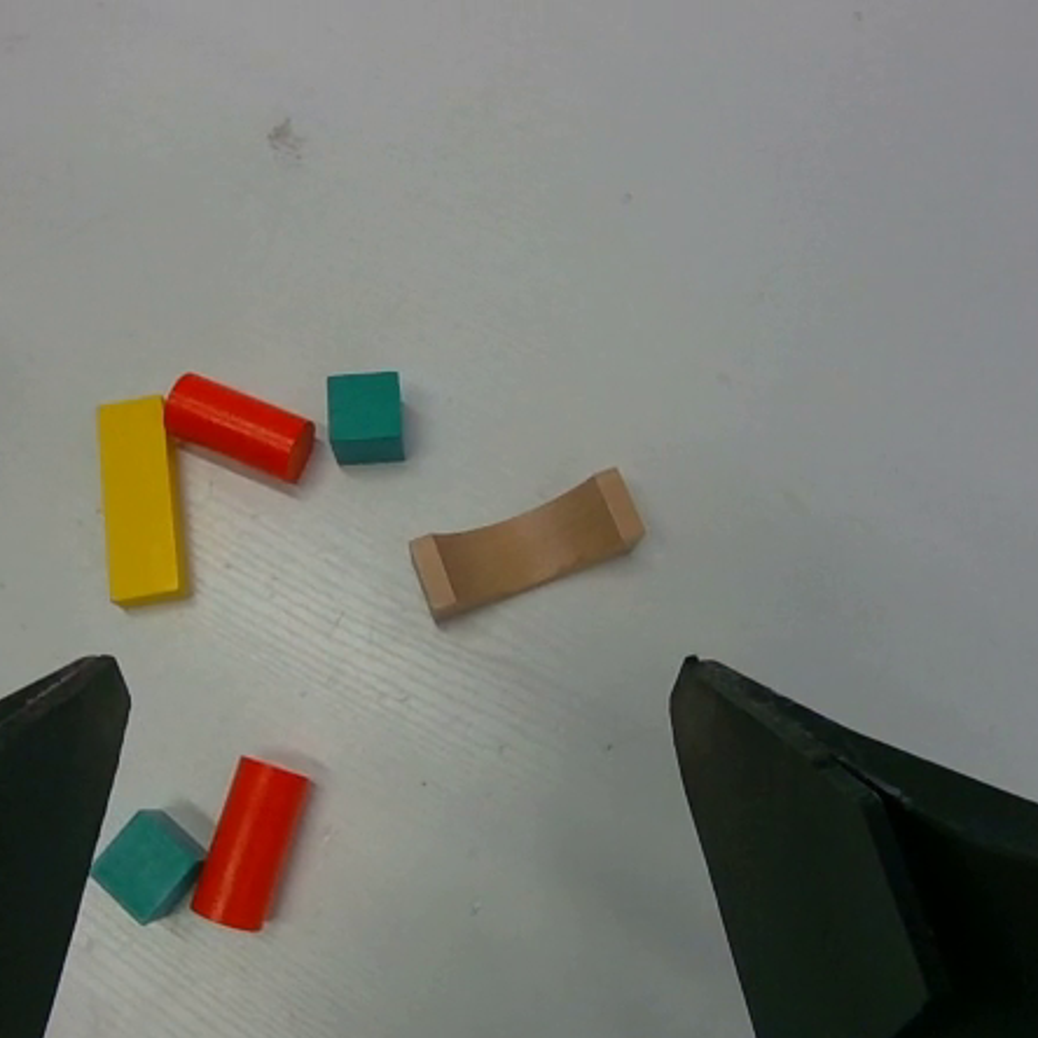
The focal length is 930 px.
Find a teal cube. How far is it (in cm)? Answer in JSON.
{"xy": [365, 412], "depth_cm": 31.7}
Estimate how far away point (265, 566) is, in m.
0.330
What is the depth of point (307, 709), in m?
0.316
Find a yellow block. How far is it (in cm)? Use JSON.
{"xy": [136, 459], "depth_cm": 33.0}
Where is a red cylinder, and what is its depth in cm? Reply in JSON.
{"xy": [267, 798], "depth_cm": 28.8}
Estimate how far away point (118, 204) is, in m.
0.373
